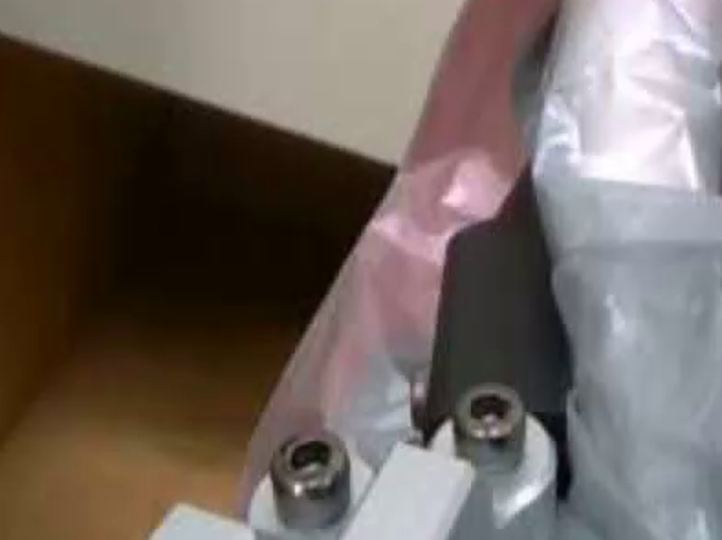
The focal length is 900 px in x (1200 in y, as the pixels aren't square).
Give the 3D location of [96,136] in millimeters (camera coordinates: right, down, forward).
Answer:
(-151, -60, 556)

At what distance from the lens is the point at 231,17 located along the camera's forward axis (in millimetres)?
339

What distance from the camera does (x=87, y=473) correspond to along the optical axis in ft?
1.736

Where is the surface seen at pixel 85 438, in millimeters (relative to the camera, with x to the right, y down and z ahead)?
(-151, 70, 543)

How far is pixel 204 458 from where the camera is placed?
552mm

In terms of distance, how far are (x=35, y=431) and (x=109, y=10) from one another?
0.253 metres

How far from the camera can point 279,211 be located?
71.5cm

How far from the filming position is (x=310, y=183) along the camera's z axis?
0.708m

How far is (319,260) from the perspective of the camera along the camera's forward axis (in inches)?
27.37

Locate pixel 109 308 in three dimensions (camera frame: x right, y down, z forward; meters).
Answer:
(-0.157, 0.017, 0.615)

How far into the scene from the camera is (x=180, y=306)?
63.0cm

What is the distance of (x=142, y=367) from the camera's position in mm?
587

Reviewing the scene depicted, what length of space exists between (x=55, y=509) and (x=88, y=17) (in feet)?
0.778

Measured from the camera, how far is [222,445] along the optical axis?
56.1 cm
